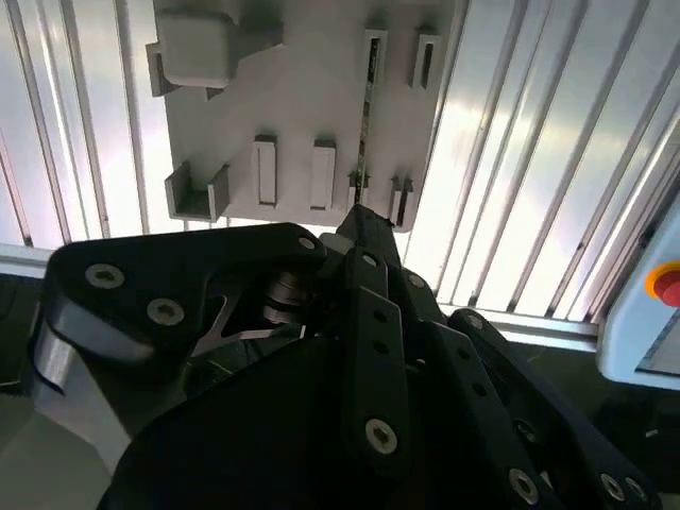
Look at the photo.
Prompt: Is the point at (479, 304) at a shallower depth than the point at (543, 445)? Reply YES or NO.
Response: NO

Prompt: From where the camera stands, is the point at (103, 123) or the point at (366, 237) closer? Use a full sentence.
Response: Comparing the point at (103, 123) with the point at (366, 237), the nearer to the camera is the point at (366, 237).

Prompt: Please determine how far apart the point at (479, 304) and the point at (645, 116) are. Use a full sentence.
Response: Between the point at (479, 304) and the point at (645, 116), the distance is 20.7 centimeters.

